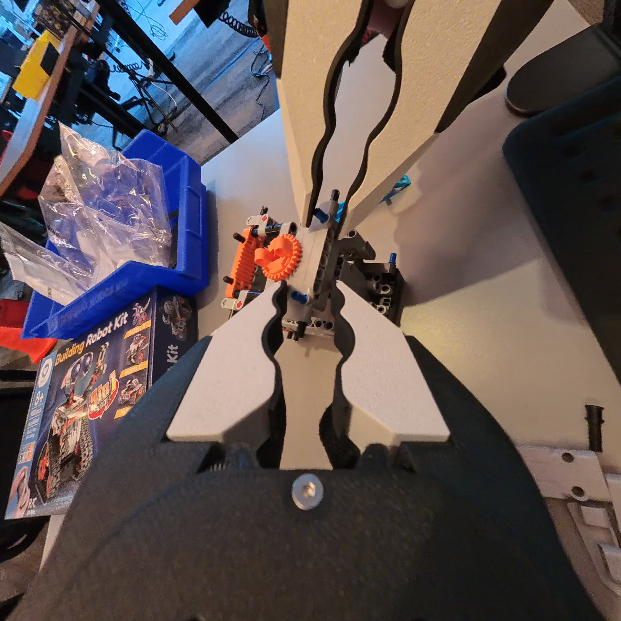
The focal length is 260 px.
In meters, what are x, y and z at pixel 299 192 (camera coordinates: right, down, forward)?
(-0.005, -0.059, 0.131)

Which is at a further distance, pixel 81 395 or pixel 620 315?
pixel 81 395

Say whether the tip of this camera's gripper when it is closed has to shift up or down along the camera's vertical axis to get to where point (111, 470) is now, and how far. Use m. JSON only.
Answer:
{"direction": "down", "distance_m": 0.050}

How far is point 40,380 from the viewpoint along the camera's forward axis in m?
0.416

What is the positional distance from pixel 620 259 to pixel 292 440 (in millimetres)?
254

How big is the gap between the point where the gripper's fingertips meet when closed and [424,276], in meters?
0.114

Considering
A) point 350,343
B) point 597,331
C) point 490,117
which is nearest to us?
point 350,343

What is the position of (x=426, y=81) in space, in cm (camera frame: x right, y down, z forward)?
(4.1, -8.1, 9.2)

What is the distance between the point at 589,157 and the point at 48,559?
0.942ft

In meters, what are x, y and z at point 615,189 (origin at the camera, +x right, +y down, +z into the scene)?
(0.180, -0.072, 0.154)

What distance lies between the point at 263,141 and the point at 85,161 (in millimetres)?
238

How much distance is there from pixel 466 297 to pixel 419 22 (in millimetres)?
161

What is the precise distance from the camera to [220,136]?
6.314ft

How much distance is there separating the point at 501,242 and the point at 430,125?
0.136 m

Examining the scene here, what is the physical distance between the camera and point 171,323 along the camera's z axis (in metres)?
0.311

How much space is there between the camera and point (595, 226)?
0.155 meters

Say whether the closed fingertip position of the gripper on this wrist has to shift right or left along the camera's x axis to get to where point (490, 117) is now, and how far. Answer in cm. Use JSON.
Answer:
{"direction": "right", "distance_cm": 15.3}

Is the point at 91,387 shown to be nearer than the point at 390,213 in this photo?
No

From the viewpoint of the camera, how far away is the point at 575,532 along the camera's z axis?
139 mm

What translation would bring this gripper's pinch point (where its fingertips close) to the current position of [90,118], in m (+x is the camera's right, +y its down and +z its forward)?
(-2.172, -1.881, 2.423)

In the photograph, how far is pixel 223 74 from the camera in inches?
85.24

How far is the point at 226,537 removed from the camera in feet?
0.143

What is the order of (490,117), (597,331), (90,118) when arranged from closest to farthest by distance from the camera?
1. (597,331)
2. (490,117)
3. (90,118)

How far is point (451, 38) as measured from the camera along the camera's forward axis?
85mm

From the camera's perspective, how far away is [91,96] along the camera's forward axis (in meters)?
2.123

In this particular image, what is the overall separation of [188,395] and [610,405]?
21.6 cm

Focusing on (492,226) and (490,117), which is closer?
(492,226)
